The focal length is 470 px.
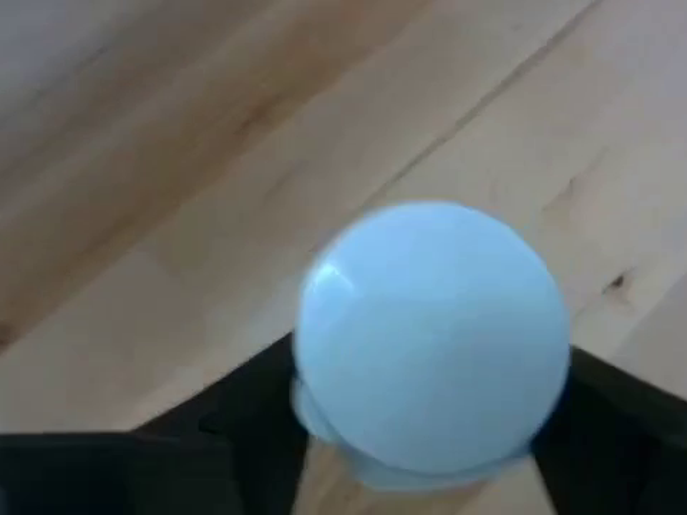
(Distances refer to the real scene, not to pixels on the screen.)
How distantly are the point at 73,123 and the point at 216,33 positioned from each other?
0.065 meters

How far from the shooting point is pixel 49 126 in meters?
0.180

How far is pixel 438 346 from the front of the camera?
70 millimetres

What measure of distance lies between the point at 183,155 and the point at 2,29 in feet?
0.330

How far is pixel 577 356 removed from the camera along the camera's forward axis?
8.3 centimetres

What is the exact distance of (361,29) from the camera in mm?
181

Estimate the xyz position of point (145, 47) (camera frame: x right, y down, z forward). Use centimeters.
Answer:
(-7.8, -8.3, 18.7)

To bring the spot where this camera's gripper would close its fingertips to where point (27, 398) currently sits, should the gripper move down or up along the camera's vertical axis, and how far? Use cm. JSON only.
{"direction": "down", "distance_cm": 2.5}

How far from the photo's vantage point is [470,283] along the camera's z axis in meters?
0.071

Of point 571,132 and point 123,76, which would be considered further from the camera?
point 123,76

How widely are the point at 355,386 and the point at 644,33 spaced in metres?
0.183

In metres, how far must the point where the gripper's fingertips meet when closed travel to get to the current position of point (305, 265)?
0.058

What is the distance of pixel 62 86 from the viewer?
18.5 cm

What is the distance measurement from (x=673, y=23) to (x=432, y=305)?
0.178 metres

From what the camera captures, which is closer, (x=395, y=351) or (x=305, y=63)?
(x=395, y=351)

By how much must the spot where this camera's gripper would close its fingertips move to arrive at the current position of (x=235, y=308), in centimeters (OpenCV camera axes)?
(-5.1, -0.4, 4.6)

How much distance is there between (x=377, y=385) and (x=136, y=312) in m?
0.113

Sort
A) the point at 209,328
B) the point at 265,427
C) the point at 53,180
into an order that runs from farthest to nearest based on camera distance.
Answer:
the point at 53,180, the point at 209,328, the point at 265,427

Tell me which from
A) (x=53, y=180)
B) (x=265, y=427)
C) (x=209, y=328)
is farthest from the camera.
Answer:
(x=53, y=180)

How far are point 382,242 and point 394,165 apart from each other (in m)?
0.095

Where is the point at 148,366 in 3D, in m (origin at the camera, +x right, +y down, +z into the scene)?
(-0.062, 0.035, 0.151)

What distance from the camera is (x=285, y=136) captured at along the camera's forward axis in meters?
0.170

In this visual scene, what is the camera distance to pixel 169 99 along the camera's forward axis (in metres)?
0.179

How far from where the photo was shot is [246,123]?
17.3 cm

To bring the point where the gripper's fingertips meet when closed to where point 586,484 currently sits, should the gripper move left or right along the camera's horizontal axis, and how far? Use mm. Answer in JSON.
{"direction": "right", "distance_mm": 22}

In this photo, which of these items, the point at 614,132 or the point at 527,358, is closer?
the point at 527,358

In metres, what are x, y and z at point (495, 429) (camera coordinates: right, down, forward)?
(0.023, 0.026, 0.069)
